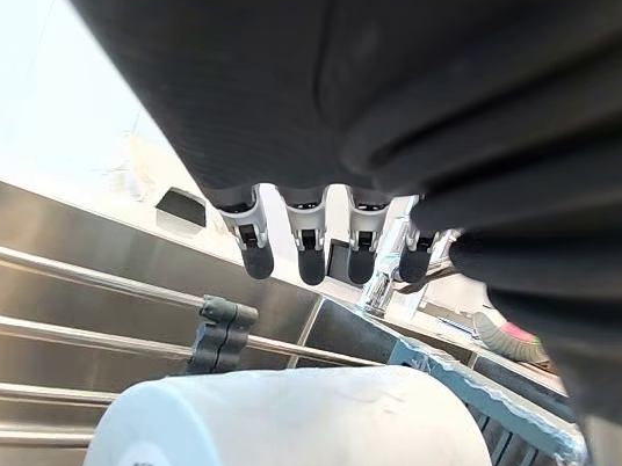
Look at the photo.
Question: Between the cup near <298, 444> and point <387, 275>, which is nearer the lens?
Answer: The cup near <298, 444>, it seems.

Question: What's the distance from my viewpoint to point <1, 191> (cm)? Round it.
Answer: Roughly 28 centimeters from the viewpoint.

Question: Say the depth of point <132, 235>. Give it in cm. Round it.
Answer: 33 centimeters or so.

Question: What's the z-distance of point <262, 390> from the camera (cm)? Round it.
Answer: That's 11 centimeters.

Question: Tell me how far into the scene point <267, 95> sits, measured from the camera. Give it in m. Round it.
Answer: The depth is 0.07 meters.

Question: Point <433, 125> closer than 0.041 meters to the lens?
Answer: nope

